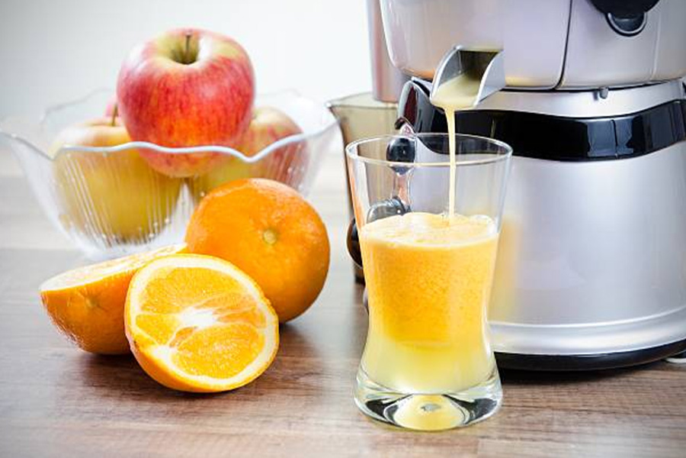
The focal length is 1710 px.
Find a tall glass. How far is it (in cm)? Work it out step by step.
Location: (428, 275)
Endpoints: (426, 133), (428, 429)
Apparent size = √((428 − 426)² + (429 − 133)²) = 296 px
Physical size ≈ 13.7 cm
Distance = focal length × physical size ÷ apparent size = 1710 × 13.7 ÷ 296 = 79.1 cm
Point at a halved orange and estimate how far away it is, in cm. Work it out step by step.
Location: (199, 324)
Endpoints: (129, 292), (274, 356)
Apparent size = √((274 − 129)² + (356 − 292)²) = 158 px
Physical size ≈ 7.8 cm
Distance = focal length × physical size ÷ apparent size = 1710 × 7.8 ÷ 158 = 84.4 cm
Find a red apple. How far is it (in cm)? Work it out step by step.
Location: (187, 97)
Endpoints: (156, 169), (213, 33)
Apparent size = √((213 − 156)² + (169 − 33)²) = 147 px
Physical size ≈ 8.4 cm
Distance = focal length × physical size ÷ apparent size = 1710 × 8.4 ÷ 147 = 97.7 cm
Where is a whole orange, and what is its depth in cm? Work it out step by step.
Location: (265, 240)
Endpoints: (207, 194), (323, 285)
Apparent size = √((323 − 207)² + (285 − 194)²) = 147 px
Physical size ≈ 7.7 cm
Distance = focal length × physical size ÷ apparent size = 1710 × 7.7 ÷ 147 = 89.6 cm
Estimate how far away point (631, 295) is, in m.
0.824
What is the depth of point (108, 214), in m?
1.004
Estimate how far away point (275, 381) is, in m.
0.852
